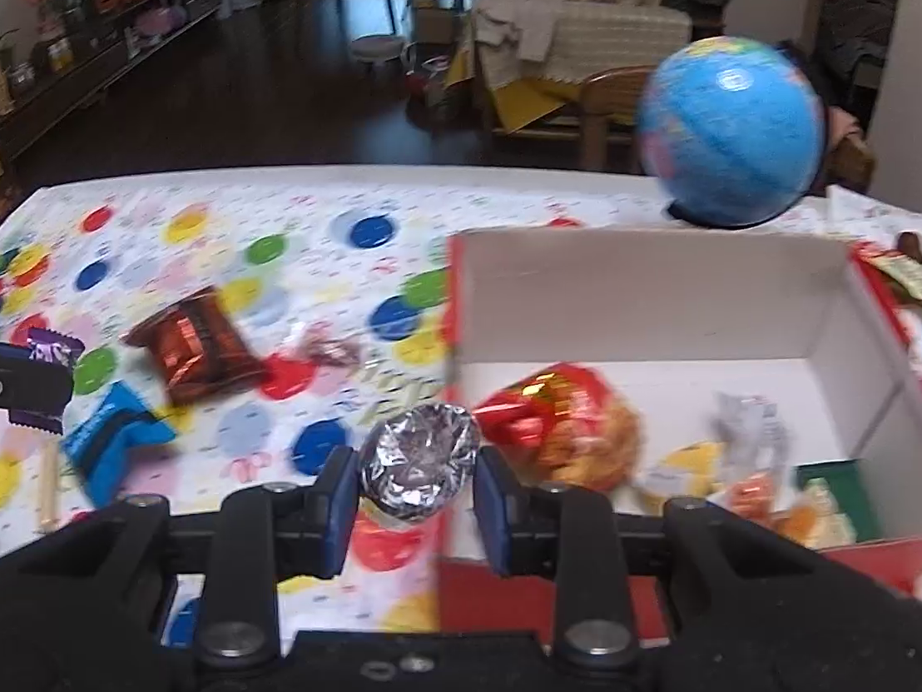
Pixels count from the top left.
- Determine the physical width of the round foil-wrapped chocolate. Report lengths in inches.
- Around 1 inch, I'd say.
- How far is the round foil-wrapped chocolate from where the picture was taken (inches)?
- 6 inches from the camera.
